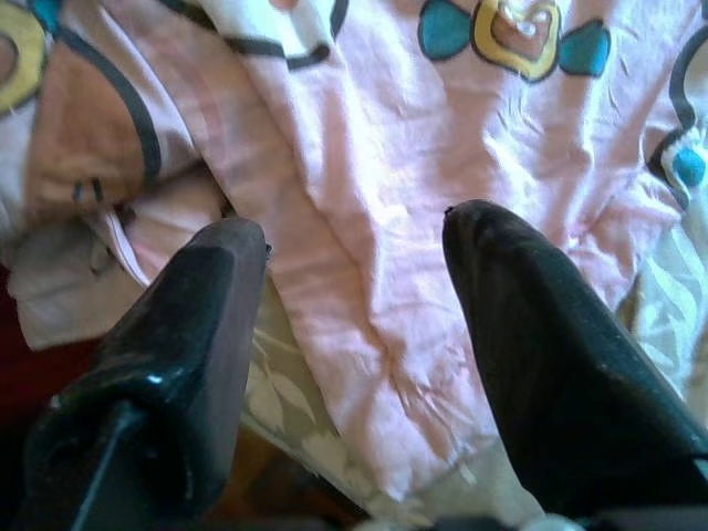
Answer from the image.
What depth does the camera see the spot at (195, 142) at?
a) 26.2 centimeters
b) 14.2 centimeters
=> a)
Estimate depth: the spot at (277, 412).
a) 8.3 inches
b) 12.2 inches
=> b)
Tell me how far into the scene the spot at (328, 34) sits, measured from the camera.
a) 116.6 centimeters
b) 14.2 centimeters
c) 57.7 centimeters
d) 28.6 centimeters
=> d)
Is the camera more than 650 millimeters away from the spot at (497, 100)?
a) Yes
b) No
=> b)
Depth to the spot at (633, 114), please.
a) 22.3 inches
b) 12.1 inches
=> b)
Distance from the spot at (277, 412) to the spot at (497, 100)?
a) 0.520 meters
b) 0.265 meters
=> b)
